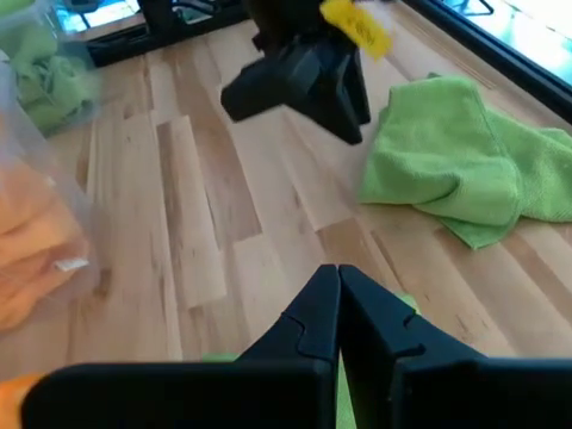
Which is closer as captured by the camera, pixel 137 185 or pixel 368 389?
pixel 368 389

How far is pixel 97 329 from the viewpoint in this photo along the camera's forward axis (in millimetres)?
332

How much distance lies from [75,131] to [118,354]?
1.167ft

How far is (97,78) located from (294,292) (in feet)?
1.643

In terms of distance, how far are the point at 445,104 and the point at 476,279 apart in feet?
0.576

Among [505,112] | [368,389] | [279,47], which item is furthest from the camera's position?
[505,112]

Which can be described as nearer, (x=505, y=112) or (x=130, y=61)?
(x=505, y=112)

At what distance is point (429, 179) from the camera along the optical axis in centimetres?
31.1

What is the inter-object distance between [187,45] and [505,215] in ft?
1.827

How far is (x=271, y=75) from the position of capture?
8.27 inches

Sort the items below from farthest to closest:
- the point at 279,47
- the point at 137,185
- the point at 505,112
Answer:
the point at 137,185 → the point at 505,112 → the point at 279,47

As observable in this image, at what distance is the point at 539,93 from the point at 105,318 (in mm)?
479

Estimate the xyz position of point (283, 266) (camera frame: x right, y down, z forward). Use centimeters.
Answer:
(-0.2, 4.4, 33.4)

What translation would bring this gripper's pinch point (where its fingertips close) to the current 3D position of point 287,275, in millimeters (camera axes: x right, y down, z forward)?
(-14, 33, 218)

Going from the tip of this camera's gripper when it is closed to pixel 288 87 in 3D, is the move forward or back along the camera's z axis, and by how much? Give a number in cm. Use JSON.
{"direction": "forward", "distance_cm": 10.1}

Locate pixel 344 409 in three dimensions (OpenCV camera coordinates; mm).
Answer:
(33, 107, 210)

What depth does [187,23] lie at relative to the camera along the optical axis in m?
0.649

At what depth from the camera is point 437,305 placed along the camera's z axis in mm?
283

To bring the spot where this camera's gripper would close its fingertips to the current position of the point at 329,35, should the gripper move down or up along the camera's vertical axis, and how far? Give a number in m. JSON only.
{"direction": "up", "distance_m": 0.138}

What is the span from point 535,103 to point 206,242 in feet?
1.213

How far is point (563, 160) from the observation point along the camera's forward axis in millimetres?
302

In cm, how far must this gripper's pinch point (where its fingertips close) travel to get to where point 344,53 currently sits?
20.1

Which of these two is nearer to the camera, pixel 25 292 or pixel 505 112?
pixel 25 292

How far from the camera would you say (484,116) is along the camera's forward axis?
34.6cm

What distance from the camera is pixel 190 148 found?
1.525 feet

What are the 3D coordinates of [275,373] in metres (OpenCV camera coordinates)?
(-0.001, 0.014, 0.035)

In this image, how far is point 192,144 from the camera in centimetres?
46.9
